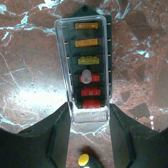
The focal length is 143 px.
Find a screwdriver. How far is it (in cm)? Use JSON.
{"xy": [87, 165], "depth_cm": 19.8}
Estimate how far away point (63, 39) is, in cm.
12.6
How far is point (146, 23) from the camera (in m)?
0.150
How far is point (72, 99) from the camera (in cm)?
14.8
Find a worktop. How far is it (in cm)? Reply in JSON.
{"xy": [163, 65], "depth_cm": 16.8}
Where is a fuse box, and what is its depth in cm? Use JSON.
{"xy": [90, 93], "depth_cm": 14.1}
